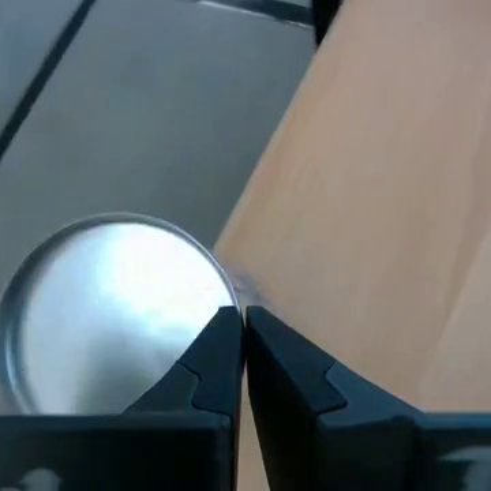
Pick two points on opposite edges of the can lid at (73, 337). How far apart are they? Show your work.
Real size ≈ 6.4 cm
Edge pixels: (12, 397), (183, 232)
Size in pixels = √((183 − 12)² + (397 − 232)²) = 238 px
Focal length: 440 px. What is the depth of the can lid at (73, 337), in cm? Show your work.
Depth = focal length × real size / size in pixels = 440 × 6.4 / 238 = 11.8 cm
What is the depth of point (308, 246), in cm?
21.2
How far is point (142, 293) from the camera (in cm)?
11.6
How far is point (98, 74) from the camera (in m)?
1.35
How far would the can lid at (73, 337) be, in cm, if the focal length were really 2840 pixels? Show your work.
Depth = focal length × real size / size in pixels = 2840 × 6.4 / 238 = 76.4 cm
